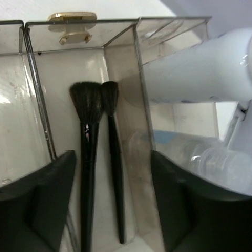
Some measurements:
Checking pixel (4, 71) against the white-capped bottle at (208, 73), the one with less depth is the white-capped bottle at (208, 73).
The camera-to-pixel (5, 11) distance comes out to 6.5 inches.
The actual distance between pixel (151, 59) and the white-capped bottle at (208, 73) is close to 4.6 inches.
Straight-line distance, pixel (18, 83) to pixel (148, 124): 4.6 inches.
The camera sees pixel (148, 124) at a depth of 6.8 inches.
